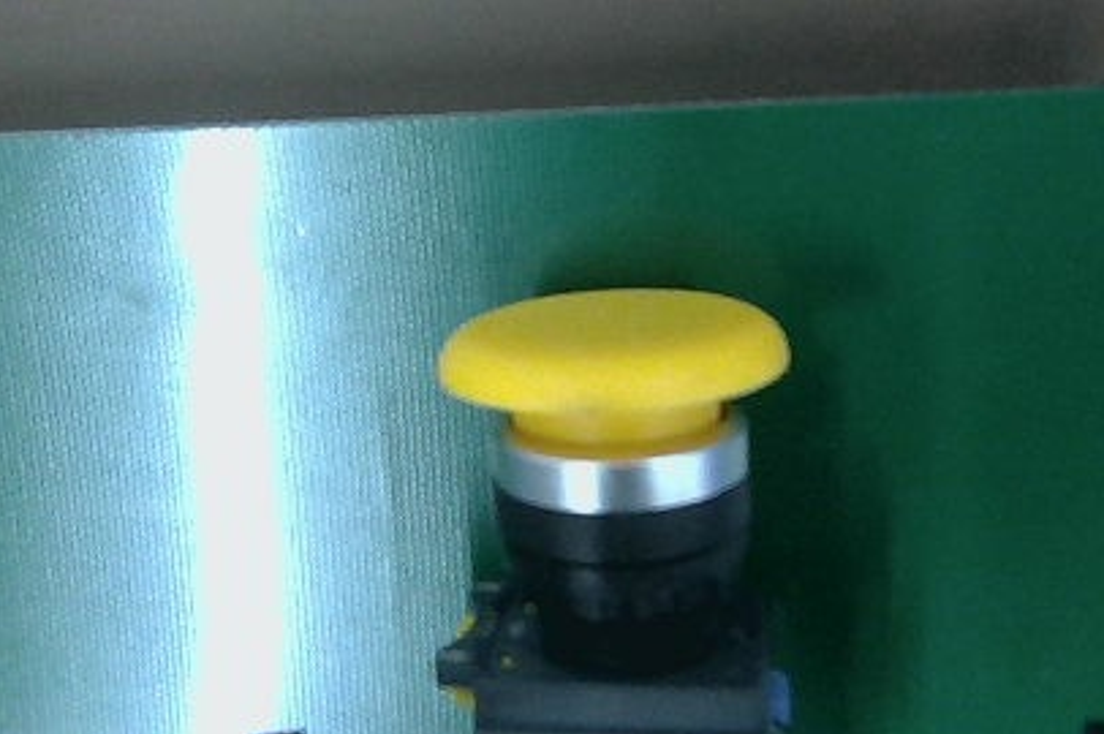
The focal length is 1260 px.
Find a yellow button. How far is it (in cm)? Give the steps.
Location: (615, 371)
Edge pixels: (441, 372), (781, 372)
Size in pixels = 781 - 441 = 340 px
Actual size ≈ 3.9 cm
Depth = focal length · actual size / size in pixels = 1260 · 3.9 / 340 = 14.5 cm
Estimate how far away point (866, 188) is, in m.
0.16
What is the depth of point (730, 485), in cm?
14.5
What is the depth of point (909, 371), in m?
0.16
